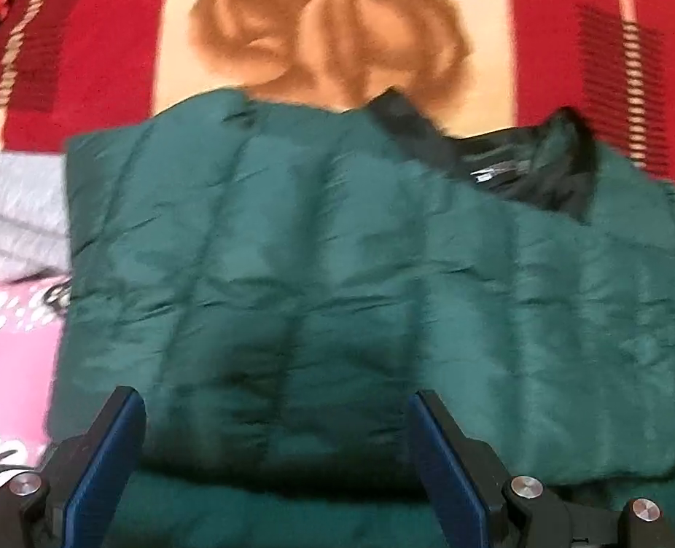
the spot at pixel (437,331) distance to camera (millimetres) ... 186
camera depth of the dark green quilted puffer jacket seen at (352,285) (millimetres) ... 194
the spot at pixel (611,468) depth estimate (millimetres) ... 168
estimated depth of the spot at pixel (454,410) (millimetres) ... 167
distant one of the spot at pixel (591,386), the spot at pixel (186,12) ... spot at pixel (186,12)
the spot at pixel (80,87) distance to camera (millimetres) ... 280
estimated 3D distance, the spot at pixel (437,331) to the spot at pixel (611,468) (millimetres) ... 111
